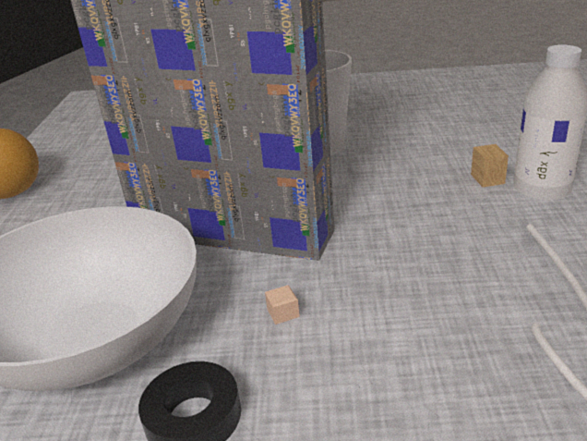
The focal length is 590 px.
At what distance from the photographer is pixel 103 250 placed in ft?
1.743

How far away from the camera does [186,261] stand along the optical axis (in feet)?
1.583

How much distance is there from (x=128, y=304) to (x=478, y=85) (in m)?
0.632

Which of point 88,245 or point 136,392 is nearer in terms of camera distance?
point 136,392

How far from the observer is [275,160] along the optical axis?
0.498 metres

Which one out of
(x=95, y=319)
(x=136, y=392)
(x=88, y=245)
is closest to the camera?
(x=136, y=392)

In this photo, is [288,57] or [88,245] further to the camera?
[88,245]

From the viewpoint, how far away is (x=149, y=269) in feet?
1.697

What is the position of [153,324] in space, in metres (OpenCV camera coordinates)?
(-0.093, 0.069, 0.399)

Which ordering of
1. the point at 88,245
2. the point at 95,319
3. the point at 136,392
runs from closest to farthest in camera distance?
1. the point at 136,392
2. the point at 95,319
3. the point at 88,245

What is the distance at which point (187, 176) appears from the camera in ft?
1.766

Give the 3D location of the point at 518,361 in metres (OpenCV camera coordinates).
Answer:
(0.161, 0.101, 0.417)

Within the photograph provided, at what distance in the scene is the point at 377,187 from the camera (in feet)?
2.126

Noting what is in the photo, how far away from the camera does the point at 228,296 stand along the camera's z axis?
0.509m

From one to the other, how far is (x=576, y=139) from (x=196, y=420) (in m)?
0.437

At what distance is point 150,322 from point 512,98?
647mm

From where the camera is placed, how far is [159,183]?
1.818 feet

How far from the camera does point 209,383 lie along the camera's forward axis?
0.402 meters

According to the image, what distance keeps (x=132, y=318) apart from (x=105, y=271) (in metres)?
0.062

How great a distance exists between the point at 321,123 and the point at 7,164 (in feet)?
1.198

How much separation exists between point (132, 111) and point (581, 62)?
2.488 ft

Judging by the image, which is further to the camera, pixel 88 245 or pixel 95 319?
pixel 88 245

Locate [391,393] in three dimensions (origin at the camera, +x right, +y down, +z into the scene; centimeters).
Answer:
(6.8, 11.9, 40.4)
